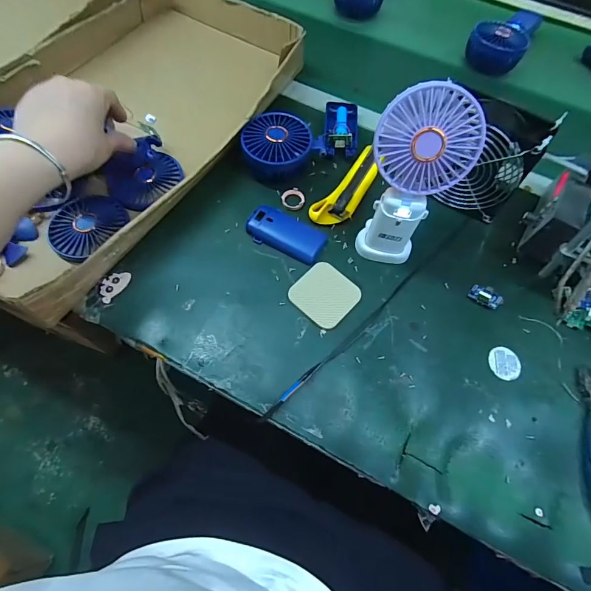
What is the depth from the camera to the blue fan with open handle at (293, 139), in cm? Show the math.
Edge pixels: (241, 151), (357, 133)
Actual size across the view ≈ 15.2 cm
Apparent size = √((357 - 241)² + (151 - 133)²) = 117 px
Focal length ≈ 360 px
Distance from the camera = focal length × actual size / apparent size = 360 × 15.2 / 117 = 46.8 cm
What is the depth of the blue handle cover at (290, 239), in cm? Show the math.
Edge pixels: (249, 217), (321, 251)
Actual size across the view ≈ 9.4 cm
Apparent size = √((321 - 249)² + (251 - 217)²) = 80 px
Distance from the camera = focal length × actual size / apparent size = 360 × 9.4 / 80 = 42.3 cm
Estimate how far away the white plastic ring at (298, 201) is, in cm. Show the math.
Edge pixels: (280, 199), (305, 199)
Actual size across the view ≈ 3.1 cm
Apparent size = 305 - 280 = 25 px
Distance from the camera = focal length × actual size / apparent size = 360 × 3.1 / 25 = 44.6 cm
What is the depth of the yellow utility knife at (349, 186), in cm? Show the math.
Edge pixels: (372, 148), (308, 217)
Actual size across the view ≈ 11.8 cm
Apparent size = √((372 - 308)² + (217 - 148)²) = 94 px
Distance from the camera = focal length × actual size / apparent size = 360 × 11.8 / 94 = 45.2 cm
